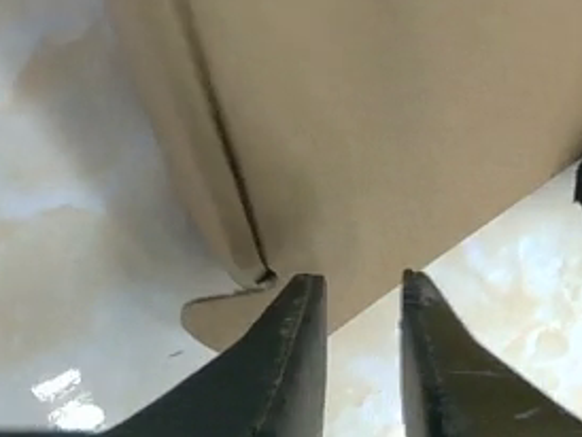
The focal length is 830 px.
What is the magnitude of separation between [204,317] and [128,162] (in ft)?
0.12

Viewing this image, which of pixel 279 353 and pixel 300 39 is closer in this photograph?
pixel 279 353

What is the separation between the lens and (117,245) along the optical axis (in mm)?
172

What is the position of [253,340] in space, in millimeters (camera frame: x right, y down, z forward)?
(-5, 16, 110)

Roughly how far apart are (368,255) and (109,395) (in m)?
0.06

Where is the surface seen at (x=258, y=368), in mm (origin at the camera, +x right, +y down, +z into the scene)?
(-4, 18, 100)

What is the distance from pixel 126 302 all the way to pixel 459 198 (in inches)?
2.98

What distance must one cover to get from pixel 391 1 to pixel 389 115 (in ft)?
0.07

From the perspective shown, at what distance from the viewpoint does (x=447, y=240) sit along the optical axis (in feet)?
0.62

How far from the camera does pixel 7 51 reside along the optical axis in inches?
6.15

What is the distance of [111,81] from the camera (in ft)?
0.54

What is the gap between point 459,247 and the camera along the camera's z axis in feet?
0.68

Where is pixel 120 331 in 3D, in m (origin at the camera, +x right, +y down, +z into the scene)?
(-0.035, 0.023, 0.176)

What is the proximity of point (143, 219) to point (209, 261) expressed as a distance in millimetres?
17

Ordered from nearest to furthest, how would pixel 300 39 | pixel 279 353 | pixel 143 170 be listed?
pixel 279 353 < pixel 300 39 < pixel 143 170

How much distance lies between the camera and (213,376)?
0.10m

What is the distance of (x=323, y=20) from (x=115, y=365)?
0.08 metres

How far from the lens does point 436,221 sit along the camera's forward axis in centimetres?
18.4

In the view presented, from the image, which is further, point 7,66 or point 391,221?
point 391,221

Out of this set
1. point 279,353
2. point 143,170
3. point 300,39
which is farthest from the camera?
point 143,170

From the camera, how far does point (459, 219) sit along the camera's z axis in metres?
0.19

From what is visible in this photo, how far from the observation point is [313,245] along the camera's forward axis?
0.17m

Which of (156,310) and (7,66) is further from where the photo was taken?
(156,310)
